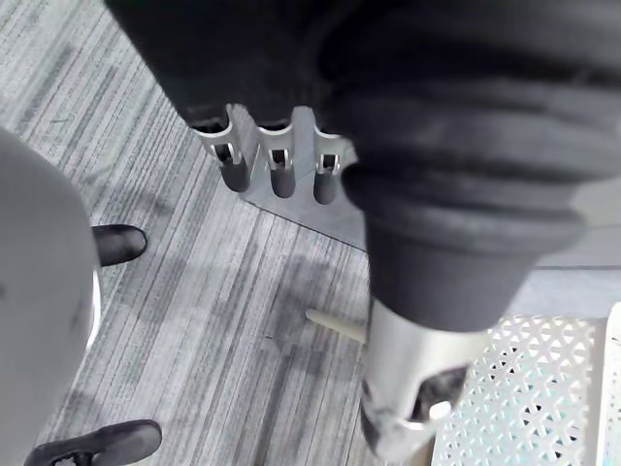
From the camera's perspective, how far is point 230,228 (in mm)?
615

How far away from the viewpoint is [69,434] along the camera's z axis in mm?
476

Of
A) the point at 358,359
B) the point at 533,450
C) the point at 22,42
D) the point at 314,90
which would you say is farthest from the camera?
the point at 358,359

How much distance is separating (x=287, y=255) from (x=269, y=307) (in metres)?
0.120

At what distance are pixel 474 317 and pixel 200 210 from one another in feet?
1.954

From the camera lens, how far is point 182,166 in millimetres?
584

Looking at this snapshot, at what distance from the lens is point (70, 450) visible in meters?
0.450

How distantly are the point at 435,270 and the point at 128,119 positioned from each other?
65.4cm

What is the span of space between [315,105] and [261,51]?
0.63 inches

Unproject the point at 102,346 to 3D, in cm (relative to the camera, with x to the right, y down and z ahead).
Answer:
(-37.0, 18.1, 50.4)

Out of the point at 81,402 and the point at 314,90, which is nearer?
the point at 314,90

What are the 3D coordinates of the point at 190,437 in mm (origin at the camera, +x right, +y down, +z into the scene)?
(-239, 369, 550)

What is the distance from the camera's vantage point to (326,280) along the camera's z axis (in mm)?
706

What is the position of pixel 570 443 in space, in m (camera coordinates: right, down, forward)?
(0.182, 0.146, 0.207)

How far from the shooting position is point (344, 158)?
0.438 ft

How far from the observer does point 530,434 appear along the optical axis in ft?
0.755

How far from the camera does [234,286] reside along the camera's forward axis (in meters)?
0.609

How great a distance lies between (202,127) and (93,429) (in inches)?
24.26

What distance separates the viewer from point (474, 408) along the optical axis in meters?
0.273

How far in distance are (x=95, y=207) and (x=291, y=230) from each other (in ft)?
1.205

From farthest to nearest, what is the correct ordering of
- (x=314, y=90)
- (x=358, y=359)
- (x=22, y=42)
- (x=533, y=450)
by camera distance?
(x=358, y=359)
(x=22, y=42)
(x=533, y=450)
(x=314, y=90)

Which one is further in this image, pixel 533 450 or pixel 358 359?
pixel 358 359

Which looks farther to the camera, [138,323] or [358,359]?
[358,359]
